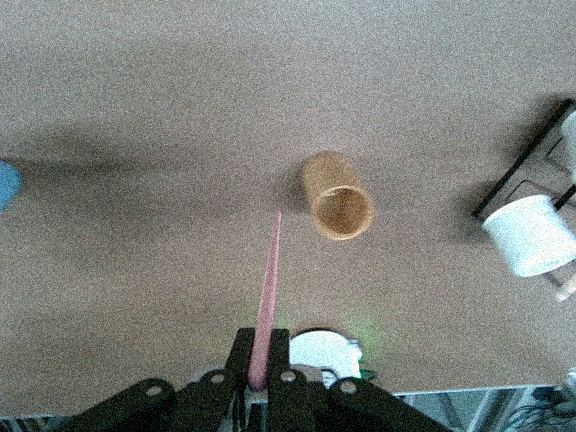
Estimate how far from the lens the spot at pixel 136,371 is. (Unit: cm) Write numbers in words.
Seventy-nine centimetres
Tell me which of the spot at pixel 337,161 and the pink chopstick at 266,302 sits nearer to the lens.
The pink chopstick at 266,302
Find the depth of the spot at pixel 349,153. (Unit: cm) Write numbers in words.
Fifty-six centimetres
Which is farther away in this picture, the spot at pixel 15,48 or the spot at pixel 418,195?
The spot at pixel 418,195
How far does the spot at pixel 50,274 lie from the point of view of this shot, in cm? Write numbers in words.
Sixty-four centimetres
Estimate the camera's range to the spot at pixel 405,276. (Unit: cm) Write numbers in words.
Sixty-nine centimetres
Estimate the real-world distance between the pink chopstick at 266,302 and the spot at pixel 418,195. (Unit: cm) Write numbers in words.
Forty-nine centimetres
